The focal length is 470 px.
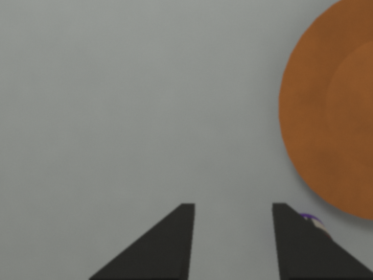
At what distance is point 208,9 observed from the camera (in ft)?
1.738

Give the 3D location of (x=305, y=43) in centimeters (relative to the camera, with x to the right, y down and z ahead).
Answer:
(13.0, -10.6, 50.7)

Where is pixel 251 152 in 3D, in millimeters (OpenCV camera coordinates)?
(77, 14, 551)

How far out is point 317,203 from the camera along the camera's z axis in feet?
1.819

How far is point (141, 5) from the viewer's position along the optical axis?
0.535 meters

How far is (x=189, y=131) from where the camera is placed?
0.553 metres

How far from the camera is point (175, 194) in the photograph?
22.30 inches

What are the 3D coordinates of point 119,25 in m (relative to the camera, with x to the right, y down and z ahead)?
(-0.075, -0.130, 0.541)

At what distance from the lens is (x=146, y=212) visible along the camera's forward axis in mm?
573

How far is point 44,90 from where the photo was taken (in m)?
0.560

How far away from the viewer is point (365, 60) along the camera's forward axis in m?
0.520

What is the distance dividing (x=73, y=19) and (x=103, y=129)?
128 mm

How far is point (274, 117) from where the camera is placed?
54.2 centimetres
